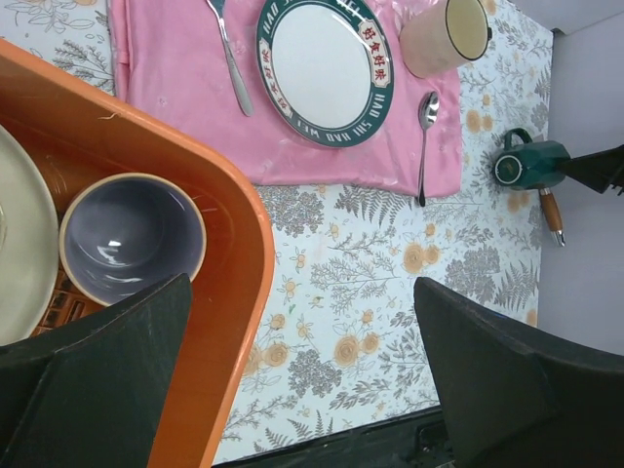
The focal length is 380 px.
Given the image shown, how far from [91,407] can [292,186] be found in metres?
0.391

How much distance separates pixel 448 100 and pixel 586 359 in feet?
1.929

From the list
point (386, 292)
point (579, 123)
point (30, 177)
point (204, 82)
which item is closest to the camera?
point (30, 177)

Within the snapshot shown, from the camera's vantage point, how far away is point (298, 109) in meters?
0.448

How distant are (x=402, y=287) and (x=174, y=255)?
36.2 centimetres

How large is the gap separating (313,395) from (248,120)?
0.342 m

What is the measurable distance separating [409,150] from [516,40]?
1.206 ft

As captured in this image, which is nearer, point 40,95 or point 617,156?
point 40,95

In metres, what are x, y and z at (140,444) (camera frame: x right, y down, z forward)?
(-0.046, 0.058, 0.106)

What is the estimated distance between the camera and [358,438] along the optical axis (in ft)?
1.726

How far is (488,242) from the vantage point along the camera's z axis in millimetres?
671

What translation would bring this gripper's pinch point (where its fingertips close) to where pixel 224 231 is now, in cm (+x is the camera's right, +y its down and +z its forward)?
(-6.0, -2.3, 14.5)

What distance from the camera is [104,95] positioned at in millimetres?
203

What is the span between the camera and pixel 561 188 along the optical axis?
0.779m

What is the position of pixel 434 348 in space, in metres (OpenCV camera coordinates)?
(0.043, 0.037, 0.126)

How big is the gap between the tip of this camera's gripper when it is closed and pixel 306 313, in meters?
0.333

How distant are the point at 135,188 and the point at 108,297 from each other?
4.22 inches

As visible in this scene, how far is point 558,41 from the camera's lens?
80.4 centimetres

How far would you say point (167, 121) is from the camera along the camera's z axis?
14.66 inches

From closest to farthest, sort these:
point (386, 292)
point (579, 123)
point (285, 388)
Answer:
point (285, 388) < point (386, 292) < point (579, 123)

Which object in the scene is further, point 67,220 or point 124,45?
point 124,45

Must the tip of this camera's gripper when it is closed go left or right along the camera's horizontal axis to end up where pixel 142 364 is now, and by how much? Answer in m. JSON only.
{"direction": "left", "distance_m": 0.044}

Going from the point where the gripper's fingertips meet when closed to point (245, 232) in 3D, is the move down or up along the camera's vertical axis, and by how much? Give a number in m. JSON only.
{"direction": "up", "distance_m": 0.022}

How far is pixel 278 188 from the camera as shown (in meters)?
0.449

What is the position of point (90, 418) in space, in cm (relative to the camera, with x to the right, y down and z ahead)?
(-4.6, 3.9, 8.2)

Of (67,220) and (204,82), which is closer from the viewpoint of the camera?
(67,220)

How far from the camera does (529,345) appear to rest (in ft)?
0.262
